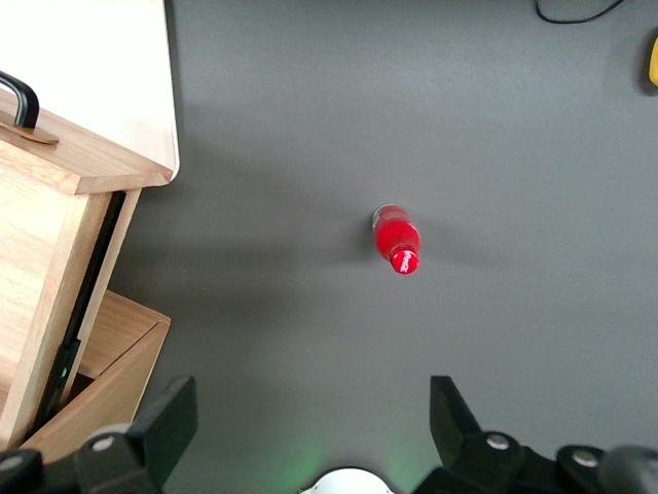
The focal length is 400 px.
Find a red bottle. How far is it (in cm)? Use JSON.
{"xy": [398, 241], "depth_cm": 42.5}
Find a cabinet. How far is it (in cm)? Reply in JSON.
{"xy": [113, 344], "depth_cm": 52.6}
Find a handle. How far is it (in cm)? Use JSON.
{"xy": [22, 97], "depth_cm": 29.6}
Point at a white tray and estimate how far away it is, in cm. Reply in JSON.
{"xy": [103, 62], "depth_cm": 53.4}
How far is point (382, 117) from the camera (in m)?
0.54
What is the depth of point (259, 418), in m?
0.68
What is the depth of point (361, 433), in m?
0.68
